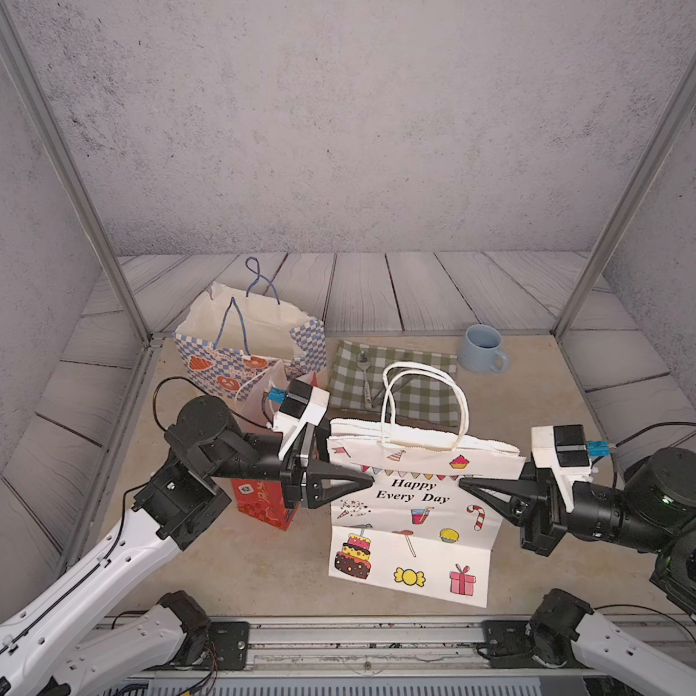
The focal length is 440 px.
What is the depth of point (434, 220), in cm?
102.2
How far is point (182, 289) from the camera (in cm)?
116.6
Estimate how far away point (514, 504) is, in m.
0.48
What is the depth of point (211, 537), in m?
0.87
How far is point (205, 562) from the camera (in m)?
0.85
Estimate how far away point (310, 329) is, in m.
0.90
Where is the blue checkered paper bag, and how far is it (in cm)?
(224, 335), 85.1 cm
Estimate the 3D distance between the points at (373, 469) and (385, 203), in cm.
68.8
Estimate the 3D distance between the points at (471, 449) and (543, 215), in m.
0.78
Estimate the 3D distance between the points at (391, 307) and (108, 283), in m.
0.73
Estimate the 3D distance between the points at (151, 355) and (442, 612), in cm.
94.7
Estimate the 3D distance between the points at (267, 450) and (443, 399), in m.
0.67
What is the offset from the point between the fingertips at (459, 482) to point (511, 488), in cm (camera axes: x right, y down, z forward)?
4.3, -0.3, -3.8
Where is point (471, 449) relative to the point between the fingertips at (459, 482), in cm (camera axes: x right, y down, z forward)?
-0.1, -4.6, -4.4
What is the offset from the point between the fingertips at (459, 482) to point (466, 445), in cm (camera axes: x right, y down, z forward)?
-0.6, -5.0, -4.3
